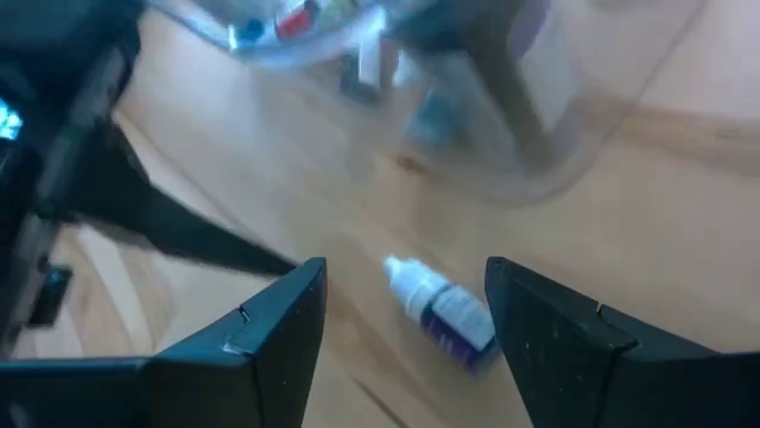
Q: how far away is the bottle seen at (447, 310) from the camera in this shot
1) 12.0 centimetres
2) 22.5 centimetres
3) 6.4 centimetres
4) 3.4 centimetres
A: 1
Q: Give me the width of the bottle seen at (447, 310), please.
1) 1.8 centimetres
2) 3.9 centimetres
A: 1
